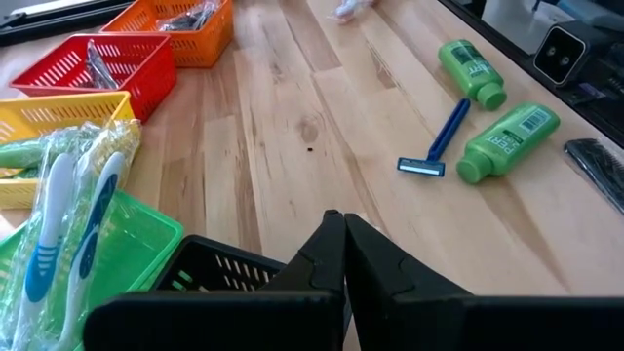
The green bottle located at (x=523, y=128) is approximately 3.8 centimeters in width.
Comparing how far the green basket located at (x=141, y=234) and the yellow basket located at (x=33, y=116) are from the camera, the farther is the yellow basket.
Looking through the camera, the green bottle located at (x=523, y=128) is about 26.8 centimeters away.
